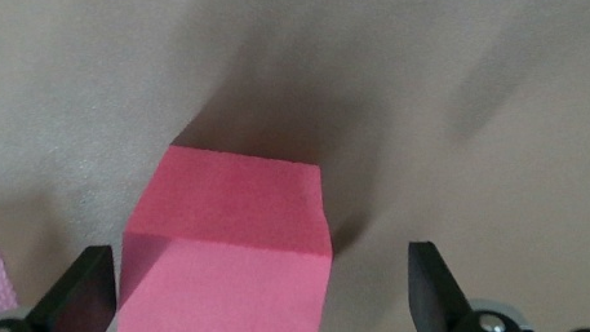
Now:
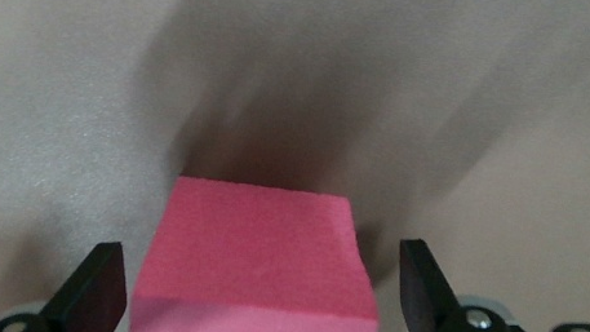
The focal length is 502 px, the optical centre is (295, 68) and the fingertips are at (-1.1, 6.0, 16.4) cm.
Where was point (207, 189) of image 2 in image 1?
[193, 155]
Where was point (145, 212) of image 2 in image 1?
[145, 178]
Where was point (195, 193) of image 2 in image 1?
[183, 158]
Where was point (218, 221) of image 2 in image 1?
[201, 180]
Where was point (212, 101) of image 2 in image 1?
[216, 87]
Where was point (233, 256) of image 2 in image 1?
[211, 206]
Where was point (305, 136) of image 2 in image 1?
[303, 119]
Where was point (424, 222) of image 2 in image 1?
[413, 203]
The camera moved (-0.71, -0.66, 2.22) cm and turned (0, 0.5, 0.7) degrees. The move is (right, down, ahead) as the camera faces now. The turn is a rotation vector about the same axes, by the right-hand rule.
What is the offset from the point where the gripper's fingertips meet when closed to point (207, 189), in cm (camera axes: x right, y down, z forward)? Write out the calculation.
Match in image 1: (193, 155)
Lens distortion: small
Corrected for the turn = (193, 155) rotated by (0, -0.5, -0.7) degrees = (190, 156)
Parallax in y = 156 - 189 = -33 px
Pixels from centre = 156 - 68 = 88 px
Depth = (focal length * move down - pixels from centre * move ahead) / parallax = (502 * (-0.66) - 88 * 2.22) / (-33) = (-331.32 - 195.36) / (-33) = -526.68 / (-33) = 16.0 cm
Right of the camera = (x - centre x) * depth / focal length = (207 - 295) * 16.0 / 502 = -2.8 cm
Down from the camera = (y - centre y) * depth / focal length = (189 - 68) * 16.0 / 502 = 3.9 cm
Offset = (right, down, depth) - fingertips = (-2.8, 3.9, 16.0) - (-1.1, 6.0, 16.4) = (-1.7, -2.1, -0.4) cm
Is that point where the fingertips would close? no
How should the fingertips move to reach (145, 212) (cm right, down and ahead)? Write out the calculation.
Match in image 1: (145, 178)
Lens distortion: small
Corrected for the turn = (145, 178) rotated by (0, -0.5, -0.7) degrees = (142, 180)
Parallax in y = 180 - 212 = -32 px
Pixels from centre = 180 - 68 = 112 px
Depth = (focal length * move down - pixels from centre * move ahead) / parallax = (502 * (-0.66) - 112 * 2.22) / (-32) = (-331.32 - 248.64) / (-32) = -579.96 / (-32) = 18.1 cm
Right of the camera = (x - centre x) * depth / focal length = (145 - 295) * 18.1 / 502 = -5.4 cm
Down from the camera = (y - centre y) * depth / focal length = (212 - 68) * 18.1 / 502 = 5.2 cm
Offset = (right, down, depth) - fingertips = (-5.4, 5.2, 18.1) - (-1.1, 6.0, 16.4) = (-4.3, -0.8, 1.7) cm
Is that point where the fingertips would close? no
